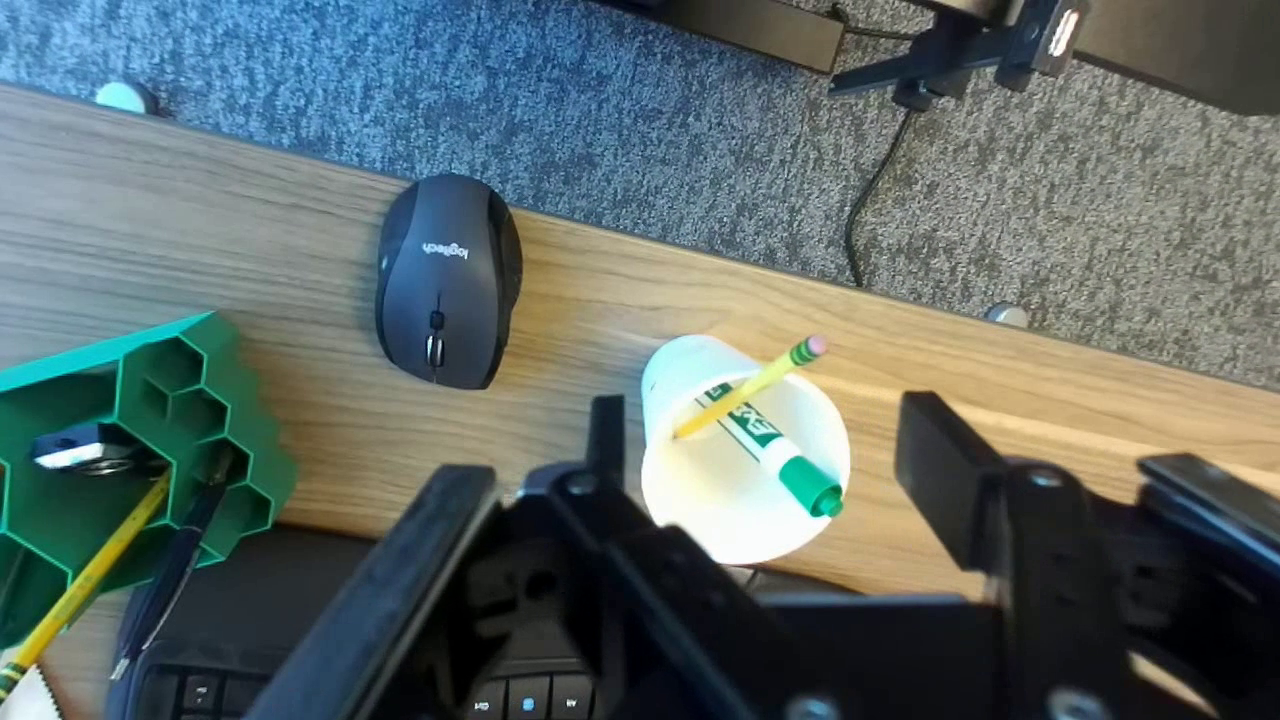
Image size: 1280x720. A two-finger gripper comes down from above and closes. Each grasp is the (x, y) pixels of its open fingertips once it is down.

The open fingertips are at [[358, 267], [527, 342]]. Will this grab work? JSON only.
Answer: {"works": true}

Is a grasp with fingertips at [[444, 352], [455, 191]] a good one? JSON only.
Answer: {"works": false, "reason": "too_narrow"}

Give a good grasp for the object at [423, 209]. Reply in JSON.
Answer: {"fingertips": [[361, 271], [539, 294]]}

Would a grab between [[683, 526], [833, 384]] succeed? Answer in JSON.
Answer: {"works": true}

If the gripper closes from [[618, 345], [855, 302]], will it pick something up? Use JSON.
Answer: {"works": false, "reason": "off_balance"}

